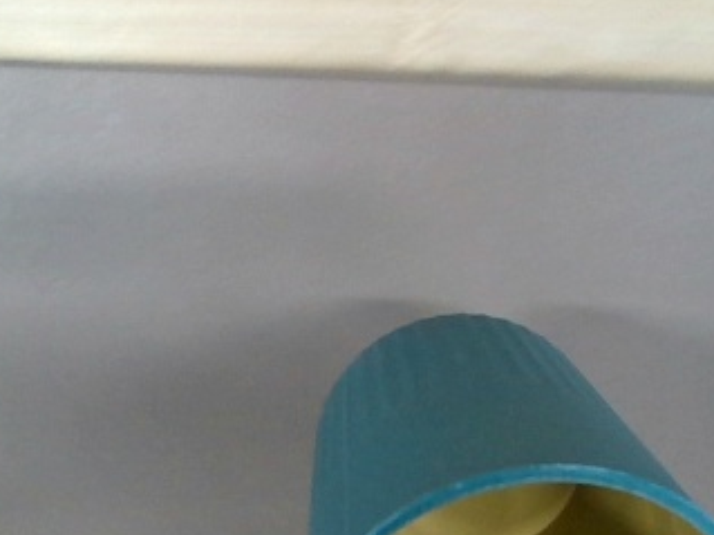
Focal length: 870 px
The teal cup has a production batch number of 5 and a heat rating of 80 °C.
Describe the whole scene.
A teal cup-like object with a yellowish inside sits at the bottom of the view, partly cut off by the edge of the photo. Behind it is a plain grey surface, with a pale cream strip running along the top. The picture is slightly blurry, with soft shadows on the grey surface.
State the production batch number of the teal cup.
The teal cup's production batch number is 5.
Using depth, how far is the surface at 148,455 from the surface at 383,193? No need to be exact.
roughly 12 cm
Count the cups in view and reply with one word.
One
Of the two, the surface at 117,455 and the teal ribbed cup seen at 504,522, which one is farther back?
the surface at 117,455
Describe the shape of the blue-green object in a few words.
Round, hollow, tapered cylinder
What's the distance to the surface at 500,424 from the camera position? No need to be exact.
roughly 16 cm
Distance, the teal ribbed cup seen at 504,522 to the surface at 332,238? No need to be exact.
roughly 10 cm
